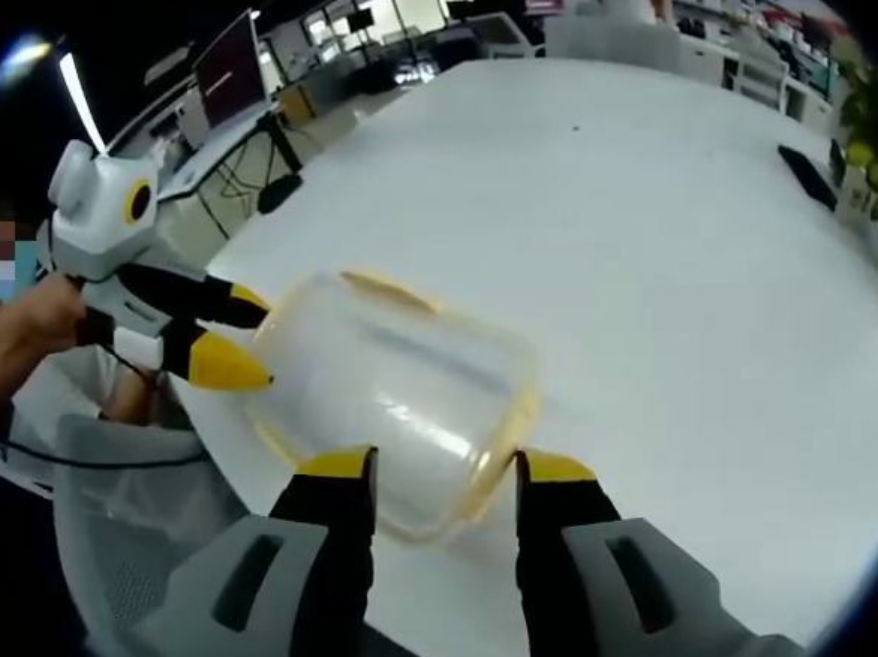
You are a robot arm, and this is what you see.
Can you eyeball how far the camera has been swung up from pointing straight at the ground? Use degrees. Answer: 36
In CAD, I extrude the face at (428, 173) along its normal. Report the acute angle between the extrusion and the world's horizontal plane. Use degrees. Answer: 90
